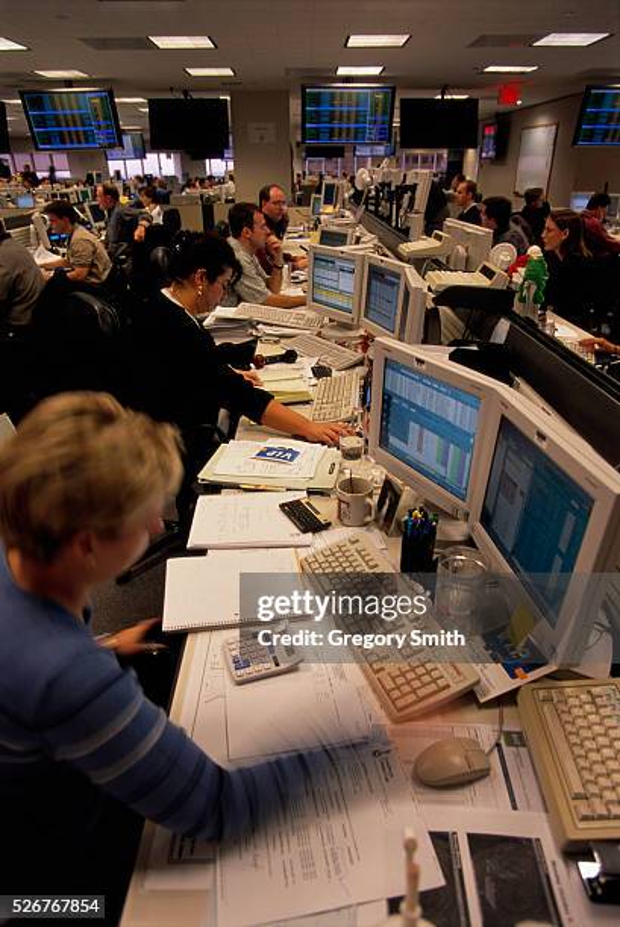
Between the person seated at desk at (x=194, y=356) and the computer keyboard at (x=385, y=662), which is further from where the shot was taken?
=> The person seated at desk.
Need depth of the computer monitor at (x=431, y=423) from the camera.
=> 5 ft.
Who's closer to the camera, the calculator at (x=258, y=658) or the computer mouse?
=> The computer mouse.
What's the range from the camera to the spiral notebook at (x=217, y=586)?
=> 5 ft.
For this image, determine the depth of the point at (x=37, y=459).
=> 3 ft.
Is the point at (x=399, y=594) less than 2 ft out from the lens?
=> No.
